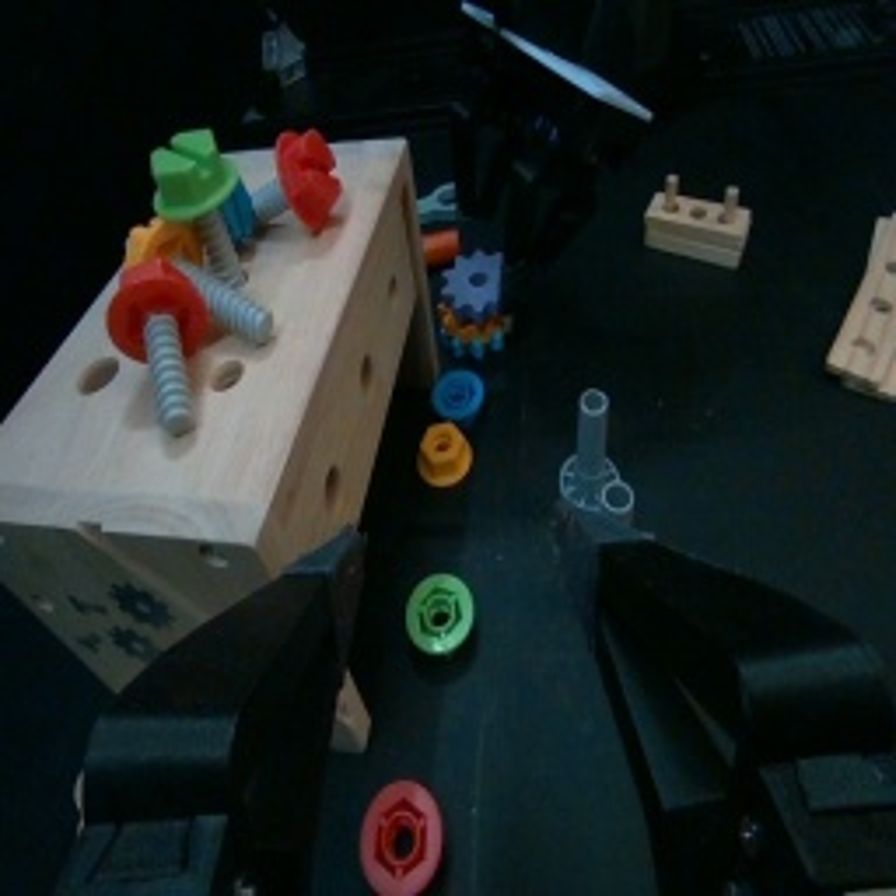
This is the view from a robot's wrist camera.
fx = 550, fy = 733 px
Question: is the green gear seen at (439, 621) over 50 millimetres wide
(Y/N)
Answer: N

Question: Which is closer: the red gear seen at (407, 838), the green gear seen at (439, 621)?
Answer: the red gear

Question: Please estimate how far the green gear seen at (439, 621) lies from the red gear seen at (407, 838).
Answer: Best guess: 0.072 metres.

